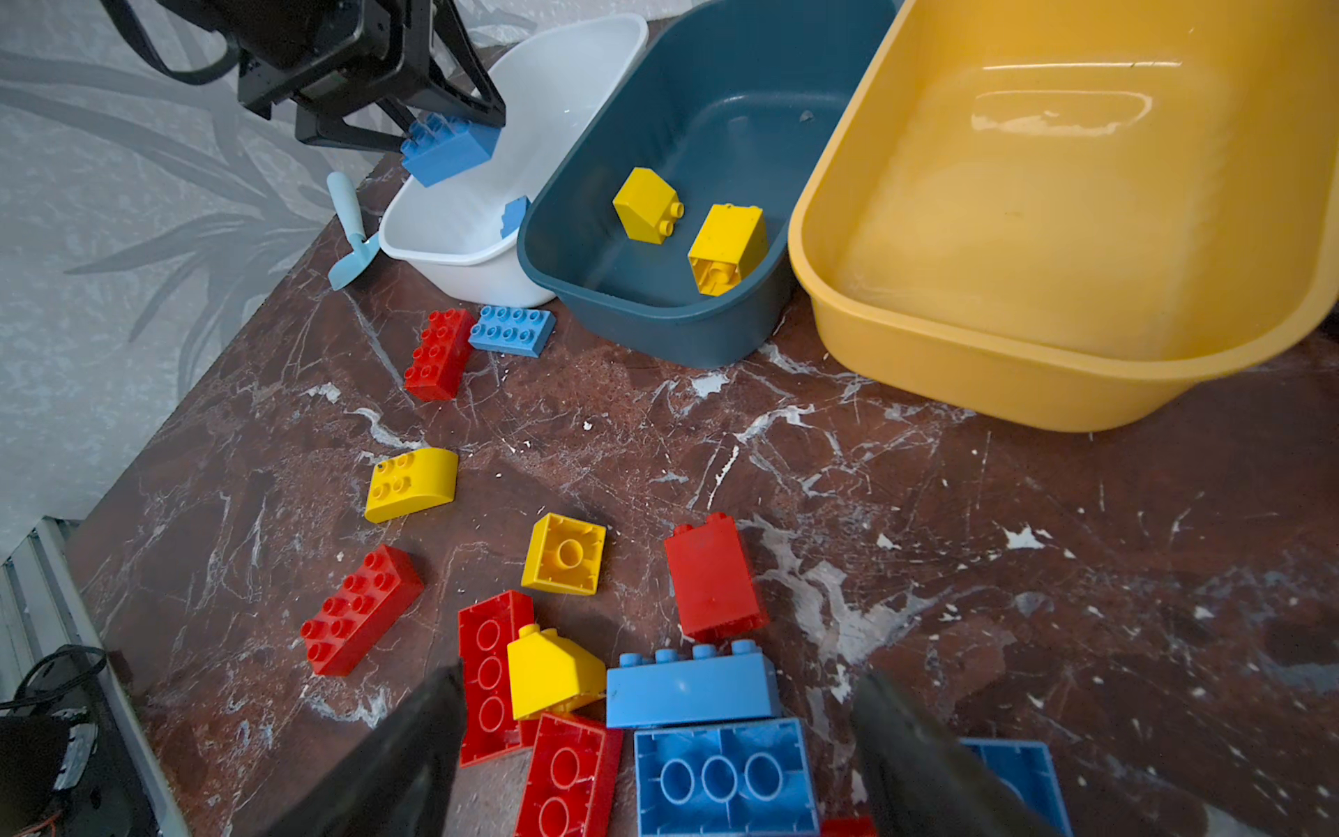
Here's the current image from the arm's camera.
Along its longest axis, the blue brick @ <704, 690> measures 7 cm.
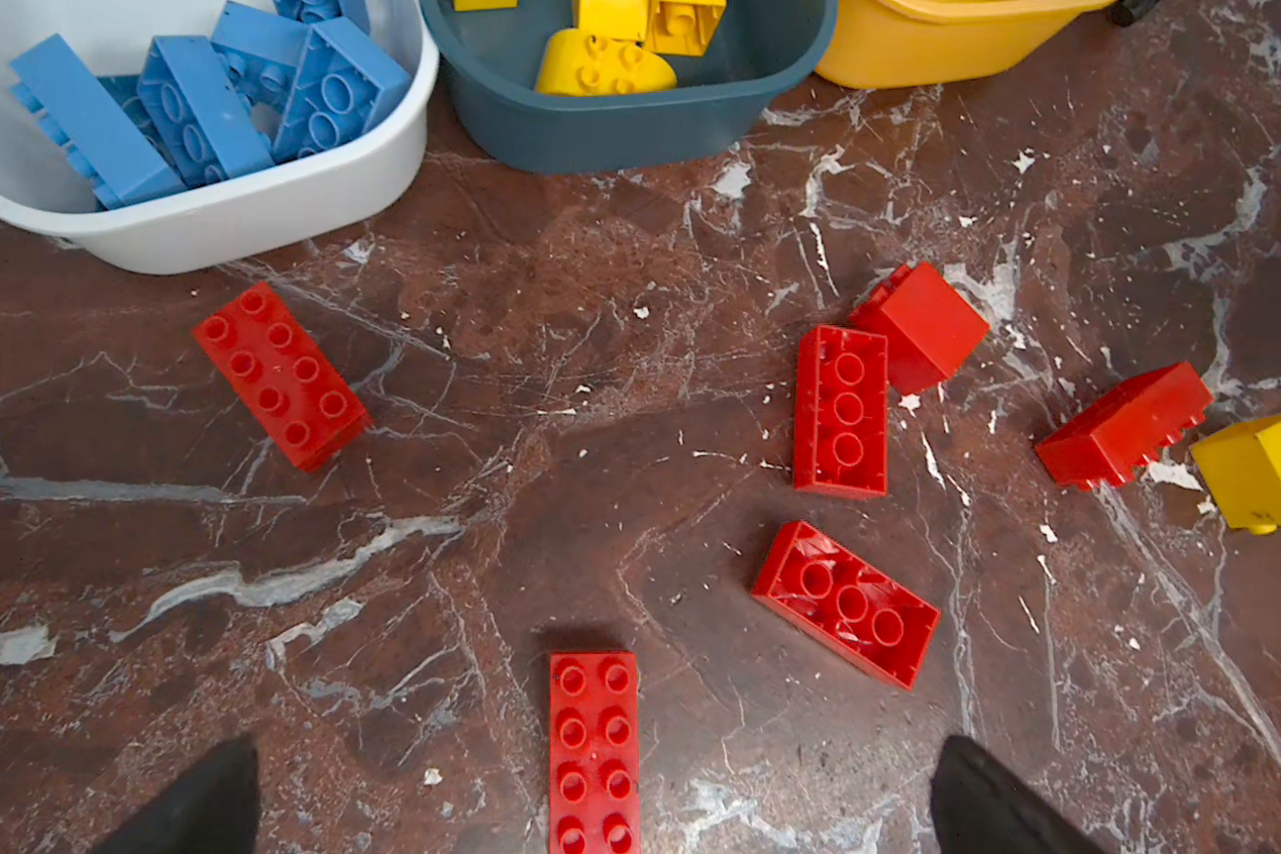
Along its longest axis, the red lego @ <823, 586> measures 7 cm.
